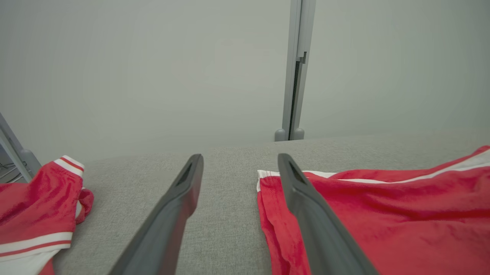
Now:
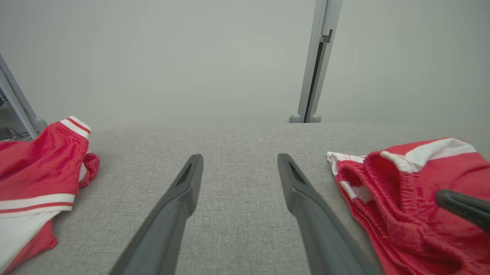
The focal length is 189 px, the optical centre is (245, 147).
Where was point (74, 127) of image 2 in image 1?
[68, 166]
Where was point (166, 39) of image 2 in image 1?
[151, 67]
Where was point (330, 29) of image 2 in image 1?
[305, 52]
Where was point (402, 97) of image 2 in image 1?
[377, 107]
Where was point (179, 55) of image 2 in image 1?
[165, 81]
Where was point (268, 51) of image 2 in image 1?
[250, 73]
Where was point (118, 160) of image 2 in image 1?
[111, 193]
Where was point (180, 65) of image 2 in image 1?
[166, 91]
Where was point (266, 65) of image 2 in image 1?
[248, 86]
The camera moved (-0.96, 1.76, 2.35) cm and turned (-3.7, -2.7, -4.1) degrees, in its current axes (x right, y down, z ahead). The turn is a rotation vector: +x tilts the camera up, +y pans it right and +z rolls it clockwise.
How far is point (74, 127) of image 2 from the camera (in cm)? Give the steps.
Same point in image 1: (68, 166)
Lens distortion: too large to triangulate
Depth by eye ≈ 21.8 cm
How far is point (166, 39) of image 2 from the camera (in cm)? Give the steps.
Same point in image 1: (151, 67)
Lens distortion: small
With the camera's turn undone = (151, 67) rotated by (3.7, 2.7, 4.1) degrees = (166, 48)
Parallax in y = 48 - 39 = 9 px, too small to triangulate
Depth by eye ≈ 53.8 cm
